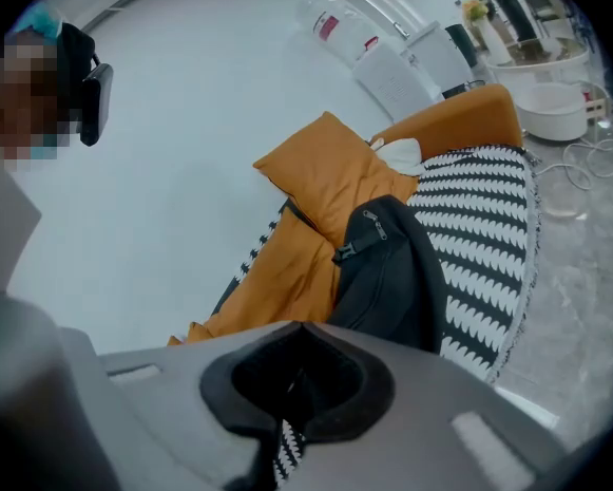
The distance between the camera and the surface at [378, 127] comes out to 82.6 cm.
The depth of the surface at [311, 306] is 44.8 cm.
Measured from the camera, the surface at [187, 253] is 54.4 cm away.
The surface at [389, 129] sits 55.9 cm from the camera.
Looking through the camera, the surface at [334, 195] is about 52.6 cm away.
